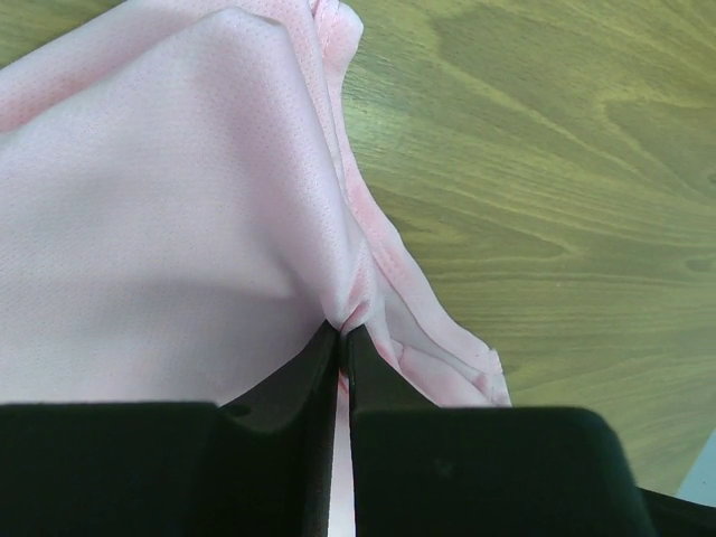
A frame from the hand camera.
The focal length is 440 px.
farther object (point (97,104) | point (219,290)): point (219,290)
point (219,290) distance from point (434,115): 0.099 meters
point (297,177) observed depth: 0.117 meters
